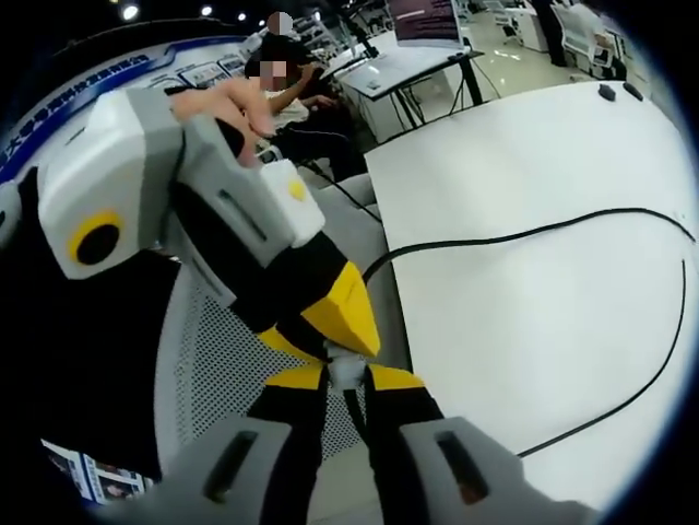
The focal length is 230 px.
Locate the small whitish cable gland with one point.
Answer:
(345, 371)

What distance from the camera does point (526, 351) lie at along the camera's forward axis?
17.8cm

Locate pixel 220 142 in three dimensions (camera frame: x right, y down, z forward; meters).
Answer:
(-0.044, -0.042, 0.061)

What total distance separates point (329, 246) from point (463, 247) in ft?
0.79

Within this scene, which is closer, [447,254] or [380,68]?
[447,254]

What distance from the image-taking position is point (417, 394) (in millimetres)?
76

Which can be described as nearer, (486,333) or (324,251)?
(324,251)

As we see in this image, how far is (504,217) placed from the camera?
0.26m

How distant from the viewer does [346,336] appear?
9.4cm

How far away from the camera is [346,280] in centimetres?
9.2

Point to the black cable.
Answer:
(561, 224)

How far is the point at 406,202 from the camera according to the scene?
1.170 feet

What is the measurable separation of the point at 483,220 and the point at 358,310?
26.3 cm

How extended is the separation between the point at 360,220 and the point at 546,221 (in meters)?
0.28

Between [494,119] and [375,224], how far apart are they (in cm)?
34.8

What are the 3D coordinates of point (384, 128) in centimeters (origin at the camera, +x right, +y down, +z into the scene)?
(23.3, -92.0, 134.2)

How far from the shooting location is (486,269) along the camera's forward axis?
0.24 m

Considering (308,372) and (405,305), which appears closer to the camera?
(308,372)

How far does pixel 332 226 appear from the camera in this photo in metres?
0.32
